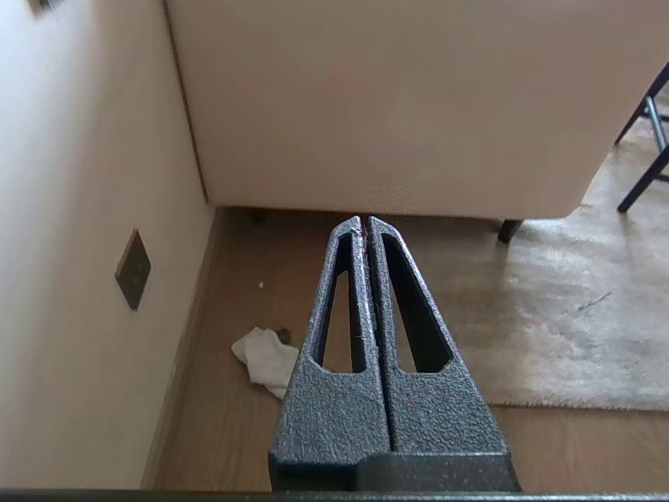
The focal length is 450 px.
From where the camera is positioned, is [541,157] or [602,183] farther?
[602,183]

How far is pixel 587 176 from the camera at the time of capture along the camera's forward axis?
96.6cm

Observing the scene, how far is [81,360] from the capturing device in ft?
1.620

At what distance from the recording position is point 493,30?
0.743 metres

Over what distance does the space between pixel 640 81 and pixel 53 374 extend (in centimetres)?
98.3

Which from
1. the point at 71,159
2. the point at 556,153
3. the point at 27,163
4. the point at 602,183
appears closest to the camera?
the point at 27,163

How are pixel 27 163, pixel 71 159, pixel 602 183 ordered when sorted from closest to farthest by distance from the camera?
1. pixel 27 163
2. pixel 71 159
3. pixel 602 183

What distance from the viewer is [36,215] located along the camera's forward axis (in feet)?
1.326

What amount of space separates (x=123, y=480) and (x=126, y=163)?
44.3 cm

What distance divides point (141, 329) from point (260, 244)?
51.3 cm

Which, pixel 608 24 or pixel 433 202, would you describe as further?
pixel 433 202

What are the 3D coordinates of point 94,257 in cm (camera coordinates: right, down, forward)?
(-27.6, 0.8, 51.5)

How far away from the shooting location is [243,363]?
0.933 metres

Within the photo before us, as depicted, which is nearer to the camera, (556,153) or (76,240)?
(76,240)

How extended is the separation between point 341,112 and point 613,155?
109.7 centimetres

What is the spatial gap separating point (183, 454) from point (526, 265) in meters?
0.888

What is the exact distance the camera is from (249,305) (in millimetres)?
1030

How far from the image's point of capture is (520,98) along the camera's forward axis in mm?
831

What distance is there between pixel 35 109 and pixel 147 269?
1.023ft

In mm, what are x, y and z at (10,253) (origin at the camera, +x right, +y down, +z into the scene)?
(-269, 2, 369)

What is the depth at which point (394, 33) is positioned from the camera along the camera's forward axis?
2.446ft

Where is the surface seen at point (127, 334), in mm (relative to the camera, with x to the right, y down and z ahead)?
(-284, 114, 614)

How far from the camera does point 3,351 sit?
1.197 feet
